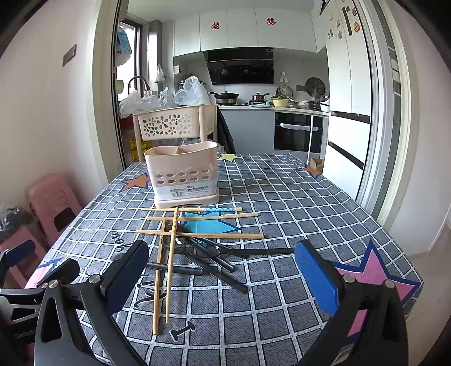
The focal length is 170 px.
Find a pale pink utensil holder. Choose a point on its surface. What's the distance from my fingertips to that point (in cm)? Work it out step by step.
Where the fingertips would meet: pixel (222, 240), depth ≈ 12.9 cm
Pale pink utensil holder: pixel (182, 173), depth ≈ 35.1 cm
Ahead = object depth - fingertip depth = 35.1 - 12.9 = 22.2 cm
Right of the fingertips ≈ -8.0 cm
Down from the fingertips ≈ -7.5 cm
Straight-line distance = √(ahead² + right² + down²) = √(22.2² + (-8.0)² + (-7.5)²) = 24.8 cm
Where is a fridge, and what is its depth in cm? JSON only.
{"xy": [340, 135], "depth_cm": 104.2}
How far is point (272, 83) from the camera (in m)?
1.953
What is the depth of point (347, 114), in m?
0.869
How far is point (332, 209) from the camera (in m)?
0.342
